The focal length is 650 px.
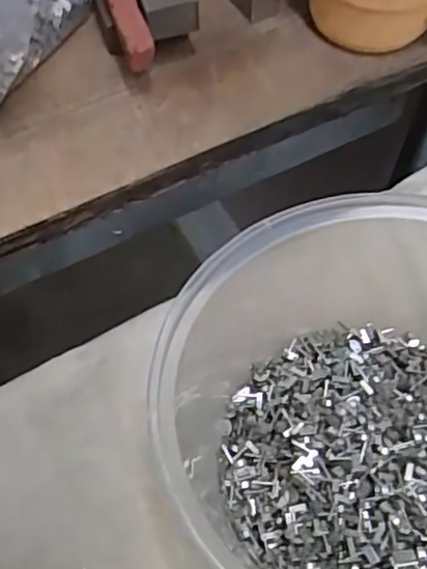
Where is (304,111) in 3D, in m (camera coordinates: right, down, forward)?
(0.040, -0.076, 0.303)

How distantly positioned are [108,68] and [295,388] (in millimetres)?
179

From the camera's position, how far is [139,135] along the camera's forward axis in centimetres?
29.6

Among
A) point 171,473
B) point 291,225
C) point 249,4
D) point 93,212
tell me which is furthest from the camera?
point 249,4

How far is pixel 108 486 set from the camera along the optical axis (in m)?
0.233

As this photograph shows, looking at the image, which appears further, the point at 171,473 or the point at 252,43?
the point at 252,43

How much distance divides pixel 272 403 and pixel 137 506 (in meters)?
0.062

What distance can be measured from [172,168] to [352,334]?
10.5cm

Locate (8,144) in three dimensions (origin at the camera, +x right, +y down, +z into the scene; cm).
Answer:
(-9.1, -6.2, 29.2)

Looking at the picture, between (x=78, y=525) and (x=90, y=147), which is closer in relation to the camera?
(x=78, y=525)

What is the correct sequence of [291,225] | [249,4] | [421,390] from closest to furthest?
1. [291,225]
2. [421,390]
3. [249,4]

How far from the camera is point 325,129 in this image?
32.3 cm

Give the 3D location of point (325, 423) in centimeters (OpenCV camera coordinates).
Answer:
(3.9, 4.9, 22.7)

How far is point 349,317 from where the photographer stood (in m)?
0.252

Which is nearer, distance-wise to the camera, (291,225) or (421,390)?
(291,225)

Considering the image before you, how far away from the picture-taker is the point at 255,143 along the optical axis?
30.1cm

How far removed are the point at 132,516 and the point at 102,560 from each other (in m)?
0.018

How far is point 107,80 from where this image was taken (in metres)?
0.312

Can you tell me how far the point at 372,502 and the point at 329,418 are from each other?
0.032 meters

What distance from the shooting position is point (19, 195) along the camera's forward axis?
27.7 centimetres

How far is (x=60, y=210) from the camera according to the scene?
0.272 metres

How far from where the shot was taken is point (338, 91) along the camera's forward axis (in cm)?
30.6

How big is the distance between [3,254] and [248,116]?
4.85 inches
